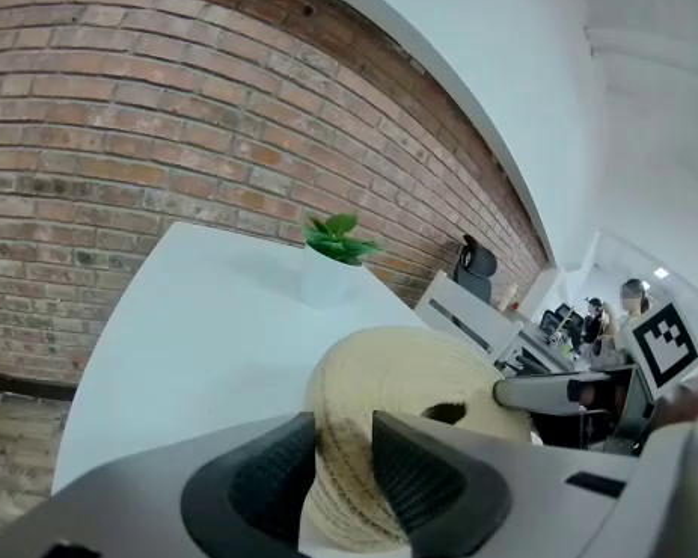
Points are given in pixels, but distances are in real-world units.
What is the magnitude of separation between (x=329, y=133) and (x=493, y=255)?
0.989 metres

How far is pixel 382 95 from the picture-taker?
59.6cm

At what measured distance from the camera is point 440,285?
85.7 centimetres

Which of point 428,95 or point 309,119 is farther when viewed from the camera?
point 428,95

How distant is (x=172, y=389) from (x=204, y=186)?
1.697ft

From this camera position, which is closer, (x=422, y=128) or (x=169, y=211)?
(x=169, y=211)

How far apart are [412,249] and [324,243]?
691 millimetres

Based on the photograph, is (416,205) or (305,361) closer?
(305,361)

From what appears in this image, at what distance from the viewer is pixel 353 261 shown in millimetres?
398

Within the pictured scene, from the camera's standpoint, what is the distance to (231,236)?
0.545 meters

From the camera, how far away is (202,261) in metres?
0.377

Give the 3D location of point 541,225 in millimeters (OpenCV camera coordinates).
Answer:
(1321, -392, 1300)

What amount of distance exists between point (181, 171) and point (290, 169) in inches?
10.92

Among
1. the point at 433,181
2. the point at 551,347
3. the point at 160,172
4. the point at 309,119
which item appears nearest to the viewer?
the point at 160,172

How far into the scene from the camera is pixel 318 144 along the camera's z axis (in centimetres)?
58.9

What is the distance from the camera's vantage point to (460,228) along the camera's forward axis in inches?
42.29

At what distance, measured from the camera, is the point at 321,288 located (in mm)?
380

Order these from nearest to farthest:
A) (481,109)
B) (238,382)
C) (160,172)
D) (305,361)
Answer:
(238,382)
(305,361)
(160,172)
(481,109)

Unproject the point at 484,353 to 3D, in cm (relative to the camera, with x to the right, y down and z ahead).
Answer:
(46.3, 24.6, 68.5)

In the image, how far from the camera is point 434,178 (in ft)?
2.779

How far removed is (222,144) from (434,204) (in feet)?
2.607

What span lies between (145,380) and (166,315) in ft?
0.329

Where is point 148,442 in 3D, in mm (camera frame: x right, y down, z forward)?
(-148, 118, 108)
